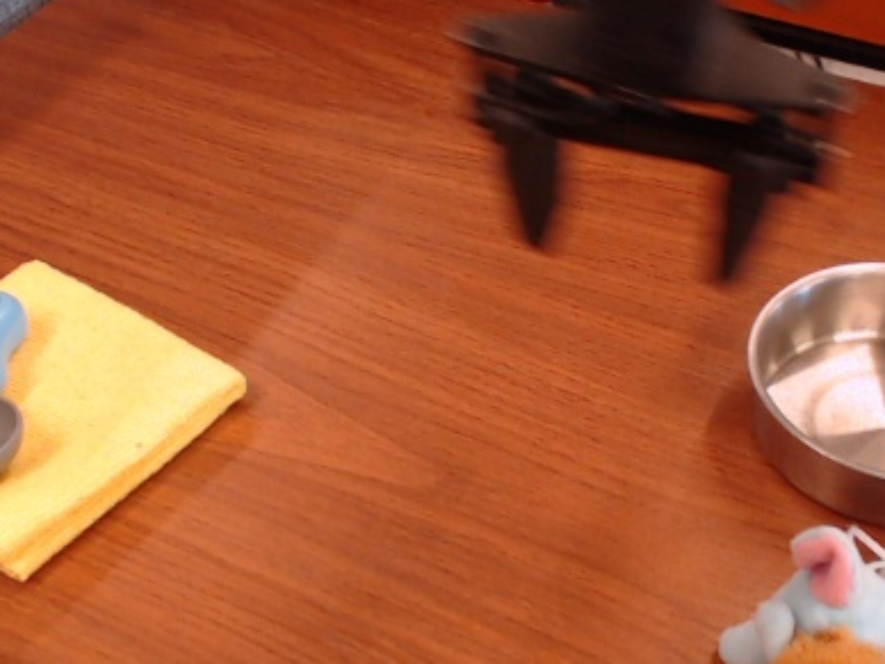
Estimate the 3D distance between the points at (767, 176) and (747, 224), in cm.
1.8
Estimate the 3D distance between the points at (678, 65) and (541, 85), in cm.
4.7
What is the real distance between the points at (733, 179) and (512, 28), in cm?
7.1
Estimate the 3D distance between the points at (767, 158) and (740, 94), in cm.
1.8
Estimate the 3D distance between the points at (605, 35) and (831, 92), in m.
0.059
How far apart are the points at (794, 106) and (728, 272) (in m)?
0.057
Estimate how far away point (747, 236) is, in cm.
37.5
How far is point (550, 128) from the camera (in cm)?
37.3
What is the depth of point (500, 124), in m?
0.371
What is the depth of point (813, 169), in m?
0.363
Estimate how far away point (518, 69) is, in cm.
37.3
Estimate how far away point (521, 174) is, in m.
0.383
